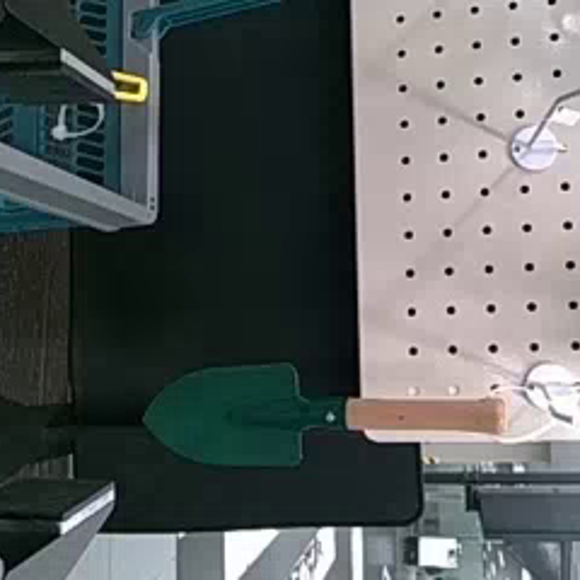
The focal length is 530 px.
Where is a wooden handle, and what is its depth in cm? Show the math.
Position in the image: (387, 416)
Opposite edges: (346, 416), (506, 416)
Apparent size = 506 - 346 = 160 px
True size ~ 8.8 cm
Distance from the camera = focal length * true size / apparent size = 530 * 8.8 / 160 = 29.1 cm
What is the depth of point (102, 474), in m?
0.44
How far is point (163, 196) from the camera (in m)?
0.45
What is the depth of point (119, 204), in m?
0.28
